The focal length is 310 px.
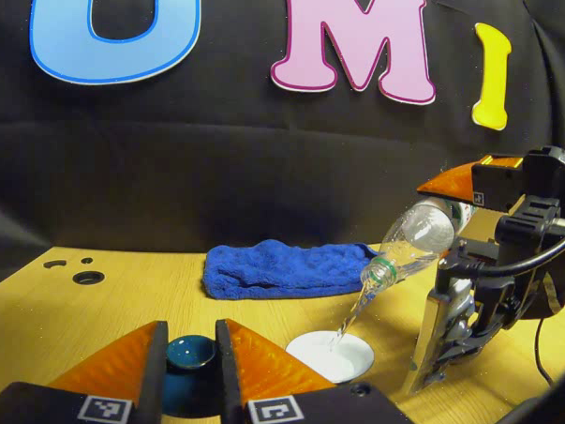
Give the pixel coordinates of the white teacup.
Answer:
[331,355]

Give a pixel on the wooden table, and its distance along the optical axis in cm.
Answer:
(35, 321), 25.5 cm

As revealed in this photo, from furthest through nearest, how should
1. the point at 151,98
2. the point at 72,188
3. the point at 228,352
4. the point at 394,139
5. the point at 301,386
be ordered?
the point at 394,139, the point at 72,188, the point at 151,98, the point at 228,352, the point at 301,386

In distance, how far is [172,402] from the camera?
0.089 meters

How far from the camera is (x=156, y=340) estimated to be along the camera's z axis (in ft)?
0.377

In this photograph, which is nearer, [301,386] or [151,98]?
[301,386]

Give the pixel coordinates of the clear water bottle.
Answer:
[408, 244]

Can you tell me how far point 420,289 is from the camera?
449 mm

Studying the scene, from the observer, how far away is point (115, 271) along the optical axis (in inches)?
17.72

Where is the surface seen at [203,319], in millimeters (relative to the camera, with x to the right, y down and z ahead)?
(-92, 161, 357)

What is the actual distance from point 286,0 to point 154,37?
0.750 ft

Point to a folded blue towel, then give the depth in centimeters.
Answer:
(283, 269), 49.2 centimeters

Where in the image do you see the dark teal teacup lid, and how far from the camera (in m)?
[190, 354], 0.114 m

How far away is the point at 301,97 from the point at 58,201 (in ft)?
1.574

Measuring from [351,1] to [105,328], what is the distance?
2.247 ft

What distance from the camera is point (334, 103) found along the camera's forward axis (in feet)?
1.538

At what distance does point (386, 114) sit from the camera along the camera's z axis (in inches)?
19.74

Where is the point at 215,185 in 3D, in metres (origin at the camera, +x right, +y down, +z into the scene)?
(-0.112, -0.051, 0.486)

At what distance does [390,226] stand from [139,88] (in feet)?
1.854

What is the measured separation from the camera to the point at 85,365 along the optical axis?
8.2cm

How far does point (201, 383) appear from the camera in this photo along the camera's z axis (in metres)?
0.102
